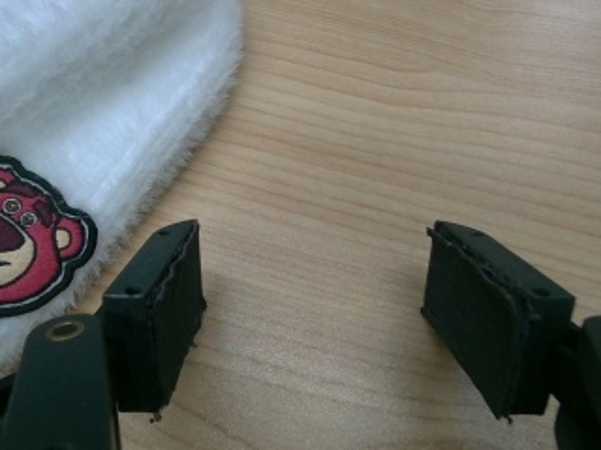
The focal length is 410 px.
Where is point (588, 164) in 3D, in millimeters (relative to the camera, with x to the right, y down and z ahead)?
(91, -19, 134)

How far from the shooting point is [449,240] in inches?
3.40

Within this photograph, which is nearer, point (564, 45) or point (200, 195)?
point (200, 195)

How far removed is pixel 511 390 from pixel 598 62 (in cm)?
15.2

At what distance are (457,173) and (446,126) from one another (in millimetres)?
20

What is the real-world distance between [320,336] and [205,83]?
93 mm

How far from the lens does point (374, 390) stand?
9.6cm

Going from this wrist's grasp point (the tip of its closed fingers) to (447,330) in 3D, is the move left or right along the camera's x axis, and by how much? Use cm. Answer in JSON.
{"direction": "right", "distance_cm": 2.7}

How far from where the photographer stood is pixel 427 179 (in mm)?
129

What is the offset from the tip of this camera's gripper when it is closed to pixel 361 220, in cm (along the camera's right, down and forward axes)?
(1.5, -0.8, 0.7)

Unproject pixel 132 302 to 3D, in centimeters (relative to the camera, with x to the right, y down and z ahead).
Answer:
(-2.6, 1.2, 6.1)

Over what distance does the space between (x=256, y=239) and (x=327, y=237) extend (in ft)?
0.066

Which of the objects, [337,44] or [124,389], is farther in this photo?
[337,44]

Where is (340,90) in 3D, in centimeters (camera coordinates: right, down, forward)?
(1.4, -4.8, 14.7)

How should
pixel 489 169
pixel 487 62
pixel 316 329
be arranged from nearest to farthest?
1. pixel 316 329
2. pixel 489 169
3. pixel 487 62

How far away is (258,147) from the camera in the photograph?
0.132 metres

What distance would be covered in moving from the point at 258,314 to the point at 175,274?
3.6 cm

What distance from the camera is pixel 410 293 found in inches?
4.28

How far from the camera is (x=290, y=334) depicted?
101 millimetres

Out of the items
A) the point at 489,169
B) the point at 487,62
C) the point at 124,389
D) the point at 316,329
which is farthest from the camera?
the point at 487,62

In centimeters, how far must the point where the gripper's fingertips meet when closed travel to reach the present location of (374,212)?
2.3

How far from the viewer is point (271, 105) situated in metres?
0.142

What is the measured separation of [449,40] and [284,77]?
0.070 metres

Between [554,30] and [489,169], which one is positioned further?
[554,30]

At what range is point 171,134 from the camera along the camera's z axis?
127 millimetres

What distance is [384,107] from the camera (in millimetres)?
143

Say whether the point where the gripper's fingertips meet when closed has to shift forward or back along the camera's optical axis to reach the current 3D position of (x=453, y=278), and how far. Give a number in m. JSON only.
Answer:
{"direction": "back", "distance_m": 0.031}
